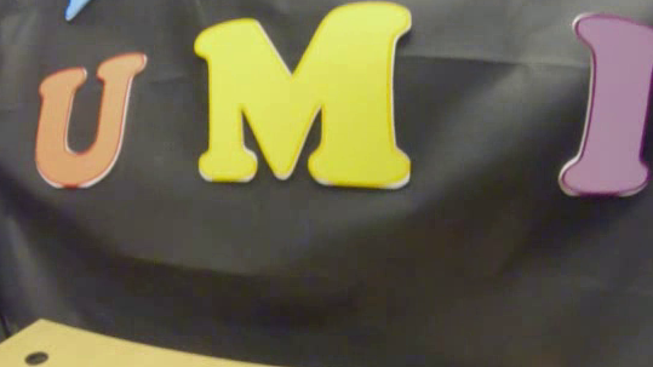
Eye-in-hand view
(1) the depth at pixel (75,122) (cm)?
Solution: From where the picture was taken, pixel (75,122) is about 68cm away.
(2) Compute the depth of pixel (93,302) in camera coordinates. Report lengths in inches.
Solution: The distance between the lens and pixel (93,302) is 28in.
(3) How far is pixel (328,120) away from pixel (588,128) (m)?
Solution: The Euclidean distance from pixel (328,120) to pixel (588,128) measures 0.37m.
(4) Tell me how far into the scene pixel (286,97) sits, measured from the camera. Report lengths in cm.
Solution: In camera coordinates, pixel (286,97) has a depth of 57cm.
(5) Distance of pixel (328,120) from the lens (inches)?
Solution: Pixel (328,120) is at a depth of 22in.
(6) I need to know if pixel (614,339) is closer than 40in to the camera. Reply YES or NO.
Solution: YES
